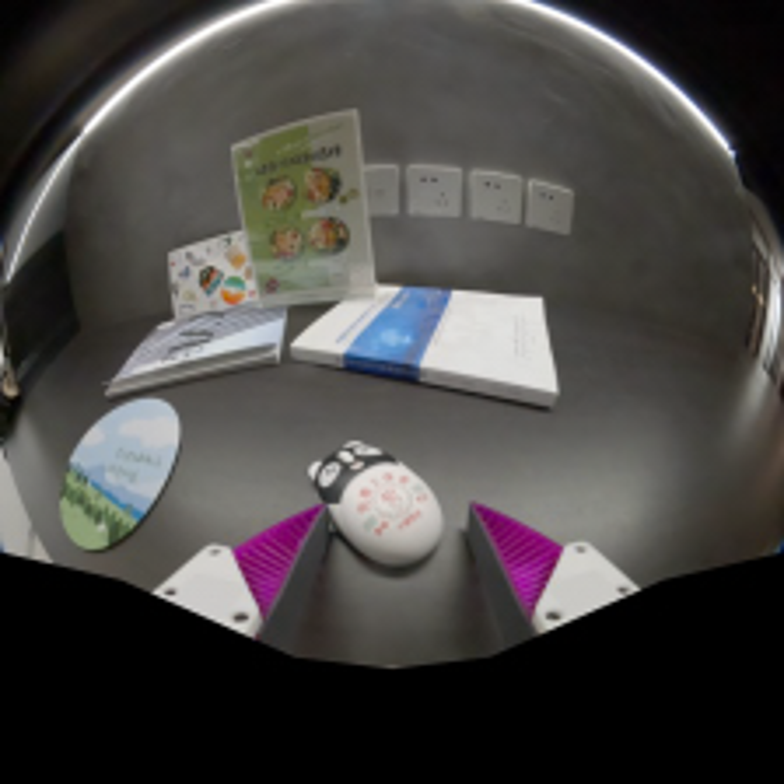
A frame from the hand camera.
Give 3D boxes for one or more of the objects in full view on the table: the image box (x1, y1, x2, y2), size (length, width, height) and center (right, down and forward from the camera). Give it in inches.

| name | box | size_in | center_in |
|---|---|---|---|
| white panda computer mouse | [308, 441, 444, 567] | [3.8, 2.2, 1.4] | [-0.5, 2.8, 7.4] |

